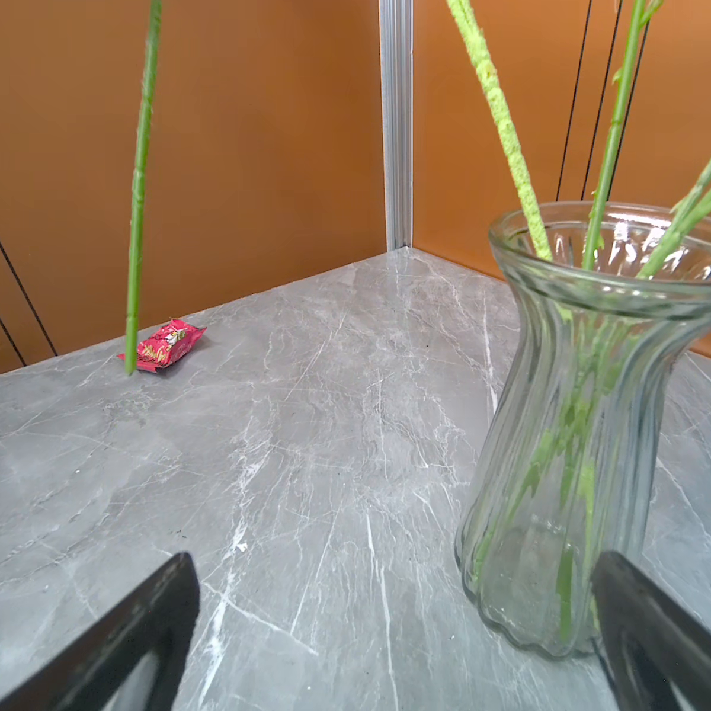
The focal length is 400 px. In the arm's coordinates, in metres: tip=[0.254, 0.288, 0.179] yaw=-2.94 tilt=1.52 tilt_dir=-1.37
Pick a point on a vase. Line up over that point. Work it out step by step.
Vase: at (564, 472)
Spot straight below the gripper: below the picture
Error right in the picture ≈ 0.076 m
Error up in the picture ≈ 0.068 m
Picture right, in the arm's axes = (cos(yaw), sin(yaw)) = (cos(-2.94), sin(-2.94)) = (-0.980, -0.200)
Picture up, in the arm's axes = (-sin(yaw), cos(yaw)) = (0.200, -0.980)
Move = error right * picture right + error up * picture up = 0.076 * (-0.980, -0.200) + 0.068 * (0.200, -0.980) = (-0.061, -0.082) m
Goal = tip + move = (0.254, 0.288) + (-0.061, -0.082) = (0.193, 0.206) m
Length of the move = sqrt((-0.061)^2 + (-0.082)^2) = 0.102 m
Lined up to begin with (within 0.02 m)? 0.102 >= 0.02, so no
